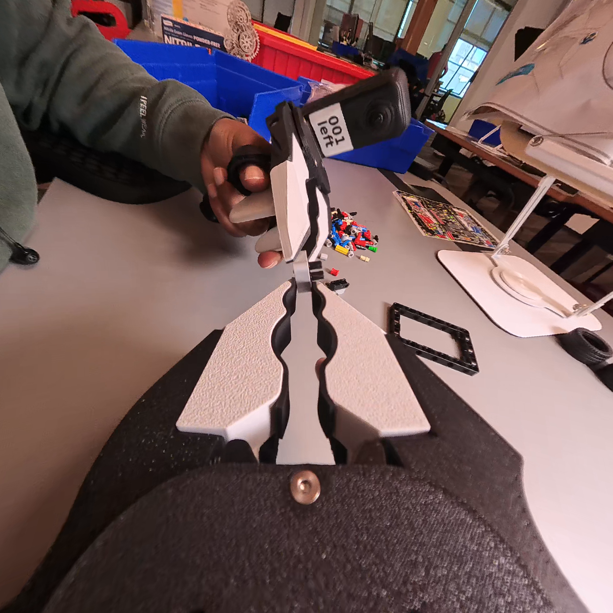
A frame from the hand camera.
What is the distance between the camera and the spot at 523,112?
0.31 m.
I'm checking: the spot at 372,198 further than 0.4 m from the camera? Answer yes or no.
Yes.
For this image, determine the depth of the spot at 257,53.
0.61 m.
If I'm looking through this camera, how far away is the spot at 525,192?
1.48 m.
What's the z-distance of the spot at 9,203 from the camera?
0.19 m.
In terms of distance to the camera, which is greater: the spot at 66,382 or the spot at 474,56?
The spot at 474,56.
